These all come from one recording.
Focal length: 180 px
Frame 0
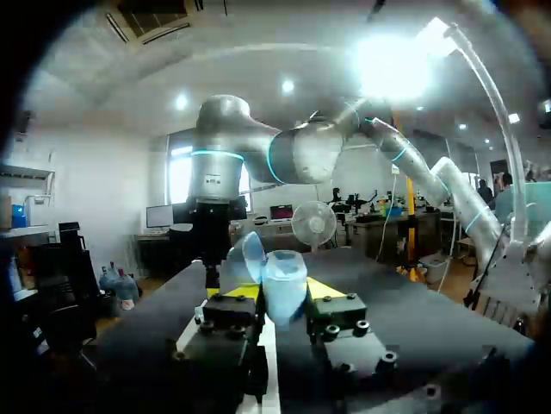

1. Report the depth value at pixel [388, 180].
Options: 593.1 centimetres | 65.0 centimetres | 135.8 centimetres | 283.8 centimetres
283.8 centimetres
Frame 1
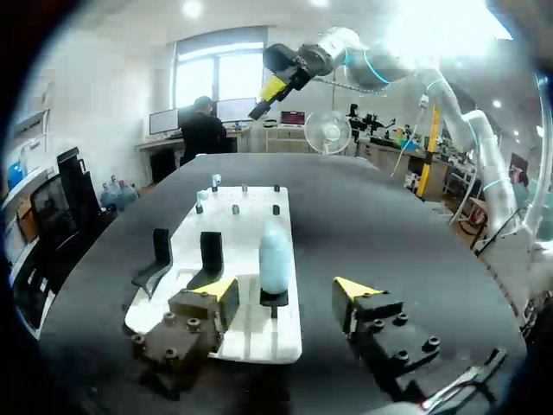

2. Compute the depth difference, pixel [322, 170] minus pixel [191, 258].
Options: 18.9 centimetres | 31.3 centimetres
31.3 centimetres
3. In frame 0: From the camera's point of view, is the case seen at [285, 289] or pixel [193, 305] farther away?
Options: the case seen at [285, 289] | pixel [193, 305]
pixel [193, 305]
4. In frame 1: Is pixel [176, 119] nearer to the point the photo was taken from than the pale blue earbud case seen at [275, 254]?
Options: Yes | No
No
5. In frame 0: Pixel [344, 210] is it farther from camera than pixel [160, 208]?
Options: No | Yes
No
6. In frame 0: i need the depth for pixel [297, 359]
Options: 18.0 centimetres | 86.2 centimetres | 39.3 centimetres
18.0 centimetres
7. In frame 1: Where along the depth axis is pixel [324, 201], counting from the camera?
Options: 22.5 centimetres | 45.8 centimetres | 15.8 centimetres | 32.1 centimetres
32.1 centimetres
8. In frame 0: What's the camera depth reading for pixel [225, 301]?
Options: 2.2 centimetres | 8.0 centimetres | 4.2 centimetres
8.0 centimetres
